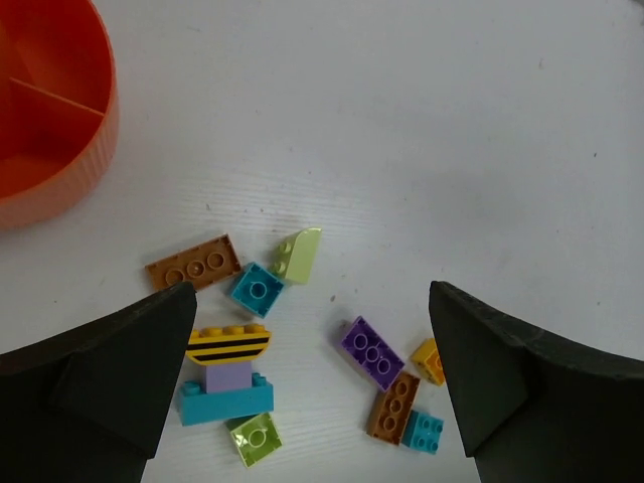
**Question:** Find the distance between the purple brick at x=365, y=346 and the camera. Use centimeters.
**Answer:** 33.4 cm.

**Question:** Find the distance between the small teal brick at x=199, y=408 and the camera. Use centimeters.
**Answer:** 26.5 cm.

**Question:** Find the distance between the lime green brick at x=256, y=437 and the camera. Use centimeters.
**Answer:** 29.1 cm.

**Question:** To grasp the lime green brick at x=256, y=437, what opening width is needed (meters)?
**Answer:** 0.031 m.

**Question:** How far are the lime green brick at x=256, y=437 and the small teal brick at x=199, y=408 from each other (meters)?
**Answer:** 0.054 m.

